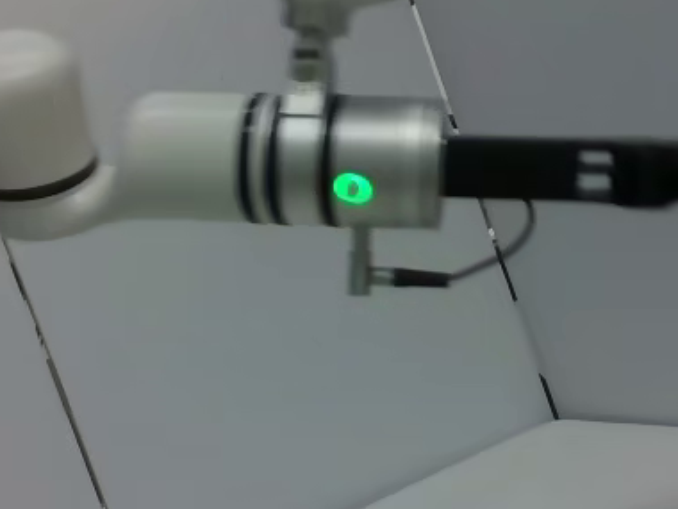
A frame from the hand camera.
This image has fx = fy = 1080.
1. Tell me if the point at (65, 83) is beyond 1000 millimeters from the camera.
nope
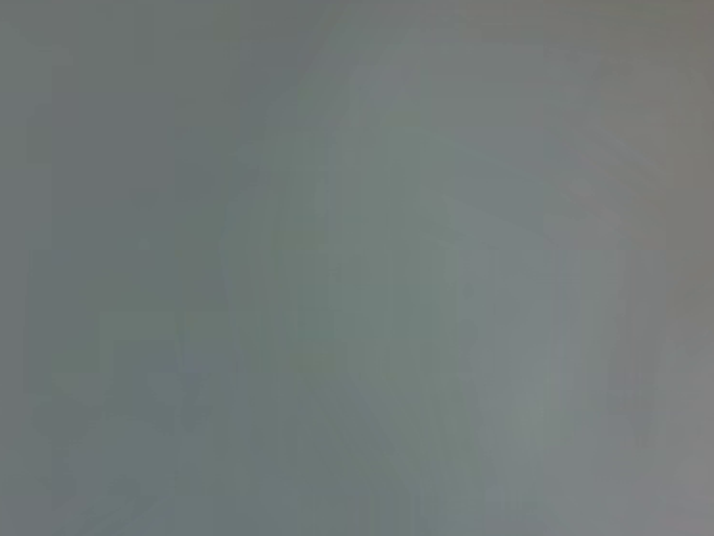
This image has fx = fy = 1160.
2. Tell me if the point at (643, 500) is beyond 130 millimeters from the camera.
yep
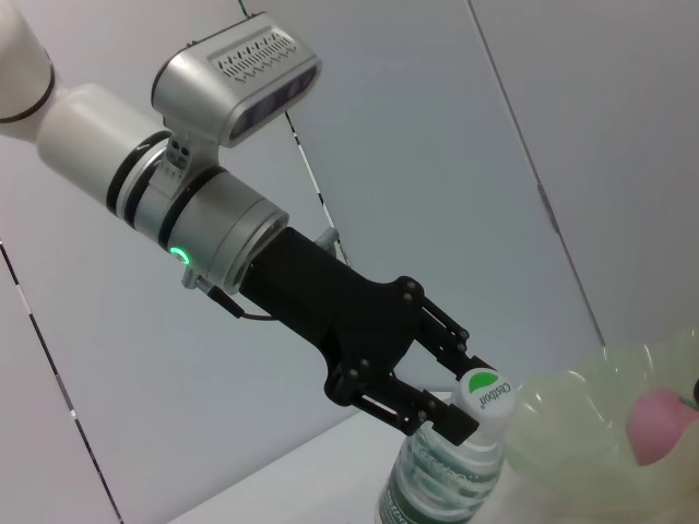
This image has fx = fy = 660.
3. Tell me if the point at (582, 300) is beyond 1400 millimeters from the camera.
nope
